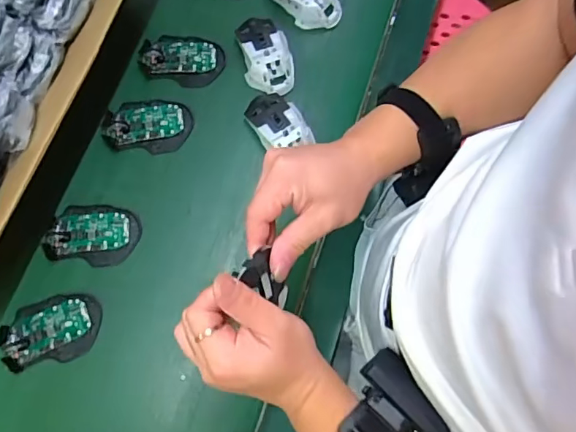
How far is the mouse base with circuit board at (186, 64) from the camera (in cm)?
67.7
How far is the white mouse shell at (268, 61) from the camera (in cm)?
66.8
